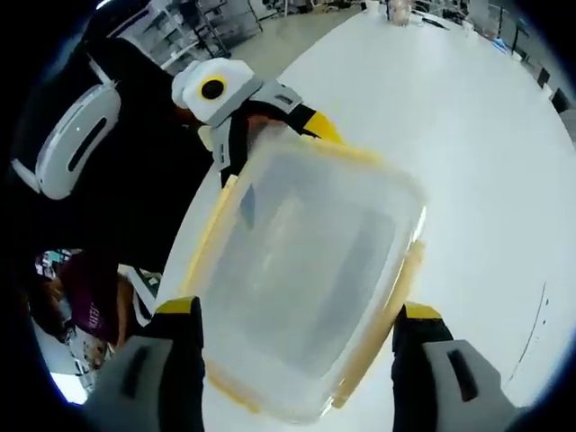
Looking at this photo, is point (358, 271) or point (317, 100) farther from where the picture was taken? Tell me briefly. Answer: Point (317, 100), I'd say.
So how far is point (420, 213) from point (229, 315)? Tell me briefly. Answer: It's about 0.234m.
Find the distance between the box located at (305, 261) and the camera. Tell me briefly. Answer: 0.185m or so.
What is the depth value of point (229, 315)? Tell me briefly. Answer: I'd say 0.187m.
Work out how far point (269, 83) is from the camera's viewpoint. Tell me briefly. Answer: Roughly 0.161m from the viewpoint.
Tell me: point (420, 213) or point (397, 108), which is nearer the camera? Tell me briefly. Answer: That's point (420, 213).
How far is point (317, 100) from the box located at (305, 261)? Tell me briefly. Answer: Estimated: 0.237m.
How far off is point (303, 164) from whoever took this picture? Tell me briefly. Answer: Somewhere near 0.219m.
